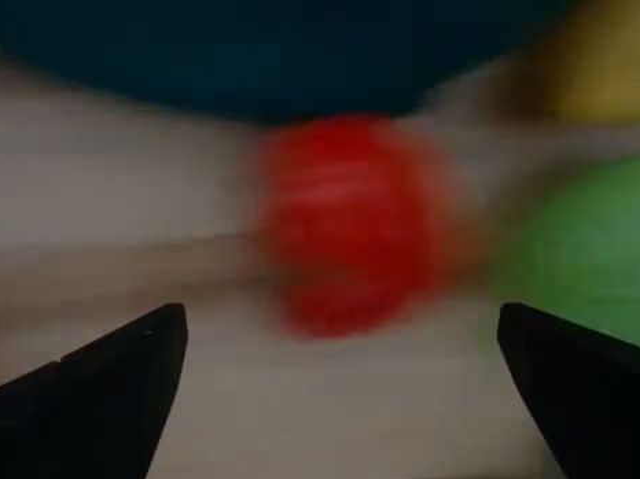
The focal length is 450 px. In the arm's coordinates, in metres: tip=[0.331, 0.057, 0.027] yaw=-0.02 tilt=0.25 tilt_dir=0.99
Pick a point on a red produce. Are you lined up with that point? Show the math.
Red produce: pixel (352, 225)
Where the gripper would land: (321, 294)
Offset right in the image ≈ 0.001 m
Offset up in the image ≈ 0.026 m
Image right, in the arm's axes = (cos(yaw), sin(yaw)) = (cos(-0.02), sin(-0.02)) = (1.000, -0.020)
Image up, in the arm's axes = (-sin(yaw), cos(yaw)) = (0.020, 1.000)
Move = offset right · image right + offset up · image up = 0.001 · (1.000, -0.020) + 0.026 · (0.020, 1.000) = (0.002, 0.026) m
New position = tip + move = (0.331, 0.057) + (0.002, 0.026) = (0.333, 0.083) m
Length of the move = √(0.002² + 0.026²) = 0.026 m
Lined up (within 0.02 m)? 0.026 ≥ 0.02, so no
